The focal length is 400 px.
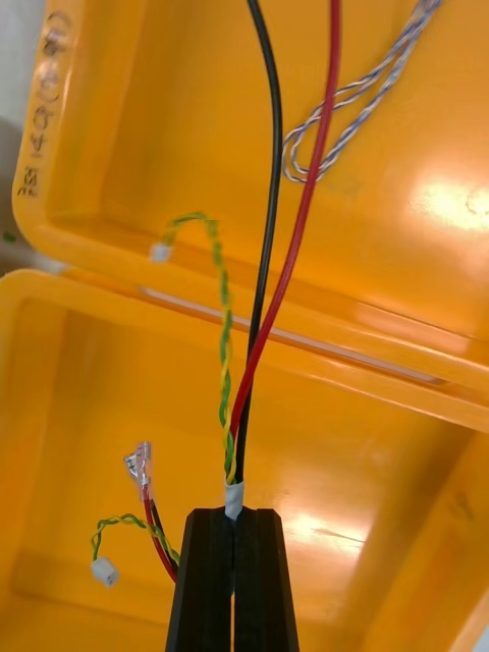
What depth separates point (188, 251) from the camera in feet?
0.809

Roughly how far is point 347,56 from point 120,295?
0.188m

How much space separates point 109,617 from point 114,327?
0.832ft

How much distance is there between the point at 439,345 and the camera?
0.223 metres

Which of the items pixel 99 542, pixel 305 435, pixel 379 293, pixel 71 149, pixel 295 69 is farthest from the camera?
pixel 99 542

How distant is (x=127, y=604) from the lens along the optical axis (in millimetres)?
334

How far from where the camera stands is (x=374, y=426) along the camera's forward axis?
0.292 metres

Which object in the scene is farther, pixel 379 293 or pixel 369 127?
pixel 379 293

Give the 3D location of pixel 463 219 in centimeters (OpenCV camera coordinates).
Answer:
(14.5, -6.8, 25.4)

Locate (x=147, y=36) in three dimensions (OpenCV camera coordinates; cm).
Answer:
(-5.0, -16.5, 22.6)

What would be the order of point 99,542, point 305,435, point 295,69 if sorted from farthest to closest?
point 99,542
point 305,435
point 295,69

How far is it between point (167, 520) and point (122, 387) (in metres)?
0.115

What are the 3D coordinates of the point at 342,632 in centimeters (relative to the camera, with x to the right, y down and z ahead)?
(9.3, 26.6, 34.5)

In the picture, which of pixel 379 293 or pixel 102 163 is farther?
pixel 379 293

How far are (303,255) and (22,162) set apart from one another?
163 mm

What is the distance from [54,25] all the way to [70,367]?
0.636 ft

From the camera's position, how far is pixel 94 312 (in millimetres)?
201

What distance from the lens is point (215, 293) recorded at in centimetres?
20.1

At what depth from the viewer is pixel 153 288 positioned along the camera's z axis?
7.85 inches

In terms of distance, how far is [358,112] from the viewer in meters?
0.236

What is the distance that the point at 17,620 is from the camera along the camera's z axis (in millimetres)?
314

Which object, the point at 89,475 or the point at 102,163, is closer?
the point at 102,163

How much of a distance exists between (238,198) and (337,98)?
3.18 inches
